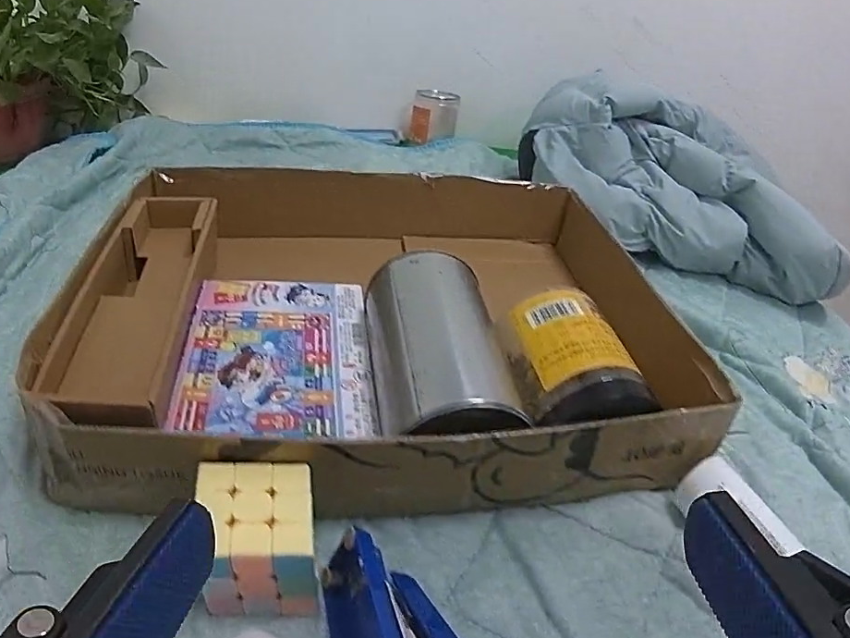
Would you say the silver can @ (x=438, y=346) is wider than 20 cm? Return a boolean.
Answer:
false
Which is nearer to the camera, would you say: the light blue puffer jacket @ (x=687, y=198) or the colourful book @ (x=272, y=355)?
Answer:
colourful book
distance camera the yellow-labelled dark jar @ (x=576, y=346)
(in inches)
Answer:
14.8
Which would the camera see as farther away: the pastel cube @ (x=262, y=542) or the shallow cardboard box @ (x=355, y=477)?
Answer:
shallow cardboard box
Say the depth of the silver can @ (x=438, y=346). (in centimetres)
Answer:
36.3
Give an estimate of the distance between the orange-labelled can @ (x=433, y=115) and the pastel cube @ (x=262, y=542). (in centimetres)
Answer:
95.8
